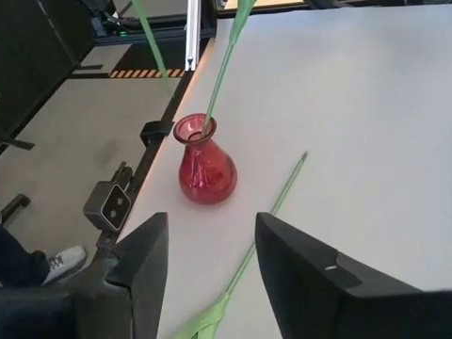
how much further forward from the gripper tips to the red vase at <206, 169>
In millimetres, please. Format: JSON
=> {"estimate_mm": 216}
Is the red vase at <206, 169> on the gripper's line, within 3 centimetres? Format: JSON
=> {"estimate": false}
